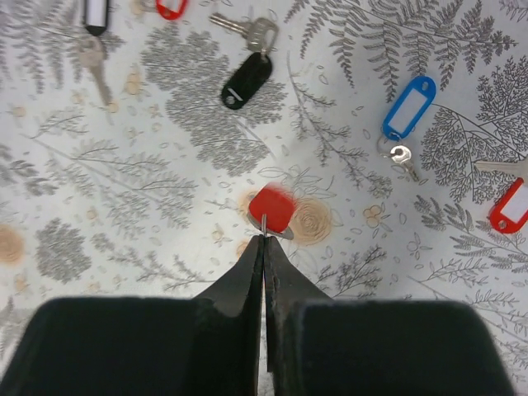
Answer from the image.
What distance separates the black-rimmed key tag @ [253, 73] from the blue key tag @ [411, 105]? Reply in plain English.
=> Approximately 118 millimetres.
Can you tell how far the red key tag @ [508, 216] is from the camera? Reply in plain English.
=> That's 234 millimetres.
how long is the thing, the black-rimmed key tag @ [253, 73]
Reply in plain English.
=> 48 millimetres.
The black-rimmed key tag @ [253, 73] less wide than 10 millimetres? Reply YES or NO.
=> NO
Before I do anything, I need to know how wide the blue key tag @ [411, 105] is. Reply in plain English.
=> 22 millimetres wide.
